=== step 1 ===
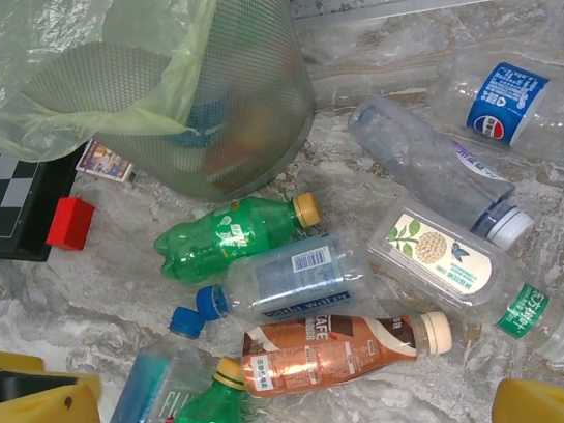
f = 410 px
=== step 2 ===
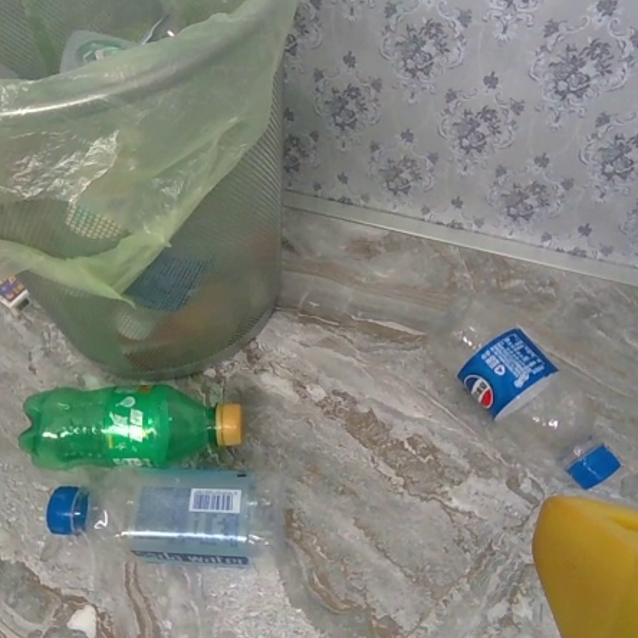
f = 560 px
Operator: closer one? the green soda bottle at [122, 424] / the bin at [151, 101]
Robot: the bin
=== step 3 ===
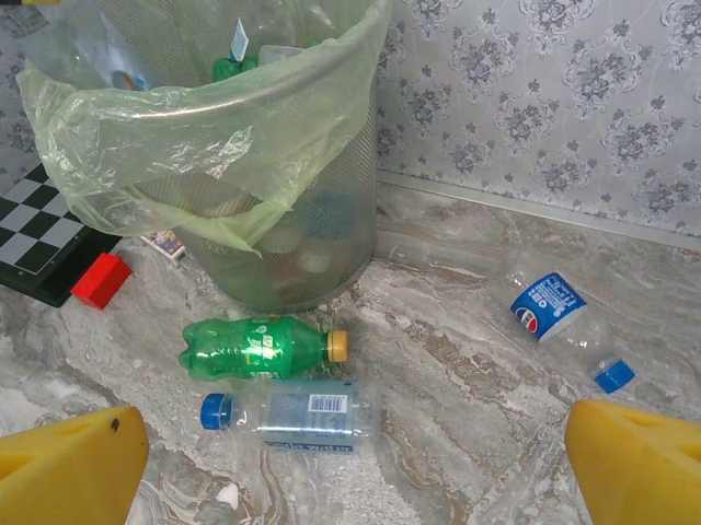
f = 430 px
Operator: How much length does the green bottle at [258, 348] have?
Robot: approx. 155 millimeters
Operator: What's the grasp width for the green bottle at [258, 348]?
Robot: approx. 53 millimeters
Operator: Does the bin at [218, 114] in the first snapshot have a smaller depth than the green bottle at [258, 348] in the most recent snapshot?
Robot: yes
